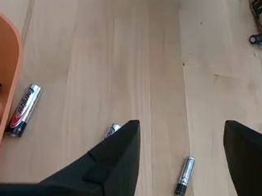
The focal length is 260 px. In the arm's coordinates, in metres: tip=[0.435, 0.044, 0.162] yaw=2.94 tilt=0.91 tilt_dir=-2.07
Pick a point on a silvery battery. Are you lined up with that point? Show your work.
Silvery battery: at (183, 176)
Spot straight below the gripper: (106, 182)
Gap right in the image: about 0.079 m
Gap up in the image: about 0.009 m
Image right, in the arm's axes = (cos(yaw), sin(yaw)) = (cos(2.94), sin(2.94)) = (-0.980, 0.200)
Image up, in the arm's axes = (-sin(yaw), cos(yaw)) = (-0.200, -0.980)
Move = gap right * image right + gap up * image up = 0.079 * (-0.980, 0.200) + 0.009 * (-0.200, -0.980) = (-0.079, 0.007) m
Target = tip + move = (0.435, 0.044) + (-0.079, 0.007) = (0.356, 0.051) m
Distance to move = sqrt((-0.079)^2 + 0.007^2) = 0.079 m
Lined up (within 0.02 m)? 0.079 >= 0.02, so no
